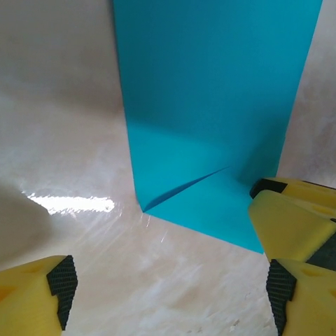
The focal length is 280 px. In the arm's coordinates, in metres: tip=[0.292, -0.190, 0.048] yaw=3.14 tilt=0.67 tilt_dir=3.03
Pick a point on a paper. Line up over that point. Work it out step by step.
Paper: pixel (216, 105)
Going straight down, the gripper lands at: (121, 219)
Gap right in the image ≈ 0.050 m
Gap up in the image ≈ 0.041 m
Image right, in the arm's axes = (cos(yaw), sin(yaw)) = (cos(3.14), sin(3.14)) = (-1.000, 0.002)
Image up, in the arm's axes = (-sin(yaw), cos(yaw)) = (-0.002, -1.000)
Move = gap right × image right + gap up × image up = 0.050 × (-1.000, 0.002) + 0.041 × (-0.002, -1.000) = (-0.050, -0.041) m
Target = tip + move = (0.292, -0.190) + (-0.050, -0.041) = (0.242, -0.231) m
Distance to move = √((-0.050)² + (-0.041)²) = 0.065 m
Lined up before the move (within 0.02 m)? 0.065 ≥ 0.02, so no
